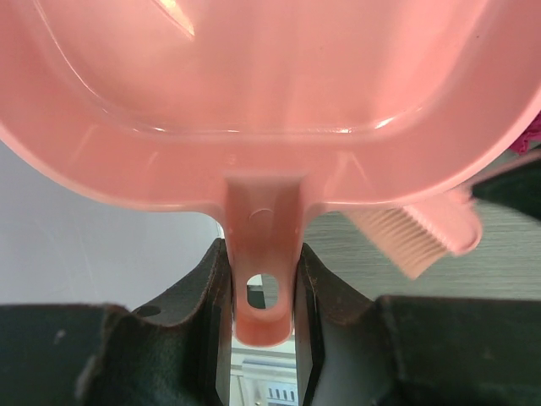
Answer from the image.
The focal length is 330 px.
> Could you estimate how much farther the spot at column 388, row 117 is from the camera than the spot at column 320, row 382? Give it in cm.
4.2 cm.
> Can you tell if the spot at column 222, row 148 is closer to the camera than the spot at column 294, row 22? Reply YES or NO.
NO.
> Of the spot at column 351, row 262 and the spot at column 213, row 63, is the latter farther from the camera? Reply YES or NO.
NO.
> So how far away from us is the spot at column 106, row 105 in this picture? Give it in cm.
10.8 cm.
> Find the distance between the spot at column 222, row 148 and the spot at column 294, row 22. Give it in cm.
4.6 cm.
